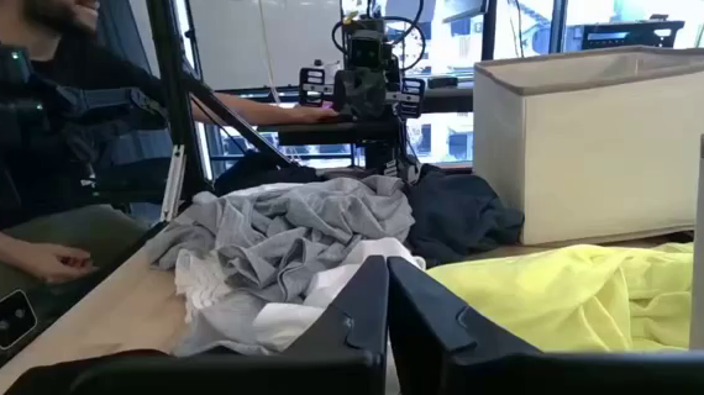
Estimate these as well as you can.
**Question:** Does pushing the gripper 800 millimetres ahead make its fingertips overshoot the dark garment @ <466, 225>? (Y/N)
**Answer:** Y.

**Question:** Horizontal position check: is the grey garment @ <279, 235> right or left of the dark garment @ <466, 225> in the image?
**Answer:** Left.

**Question:** would the gripper's fingertips end up beyond the grey garment @ <279, 235> after going 700 millimetres forward? (Y/N)
**Answer:** Y.

